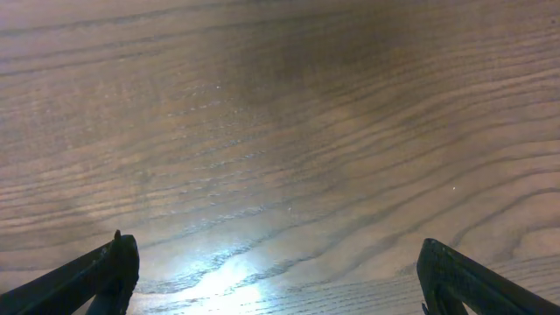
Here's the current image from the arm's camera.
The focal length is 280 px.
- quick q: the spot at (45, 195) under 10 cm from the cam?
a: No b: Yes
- a
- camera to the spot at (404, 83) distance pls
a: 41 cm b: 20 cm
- b
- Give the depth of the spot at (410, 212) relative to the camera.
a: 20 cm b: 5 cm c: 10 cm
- a
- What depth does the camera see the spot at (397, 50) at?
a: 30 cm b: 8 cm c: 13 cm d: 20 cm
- d
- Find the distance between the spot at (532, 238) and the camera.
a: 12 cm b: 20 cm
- b
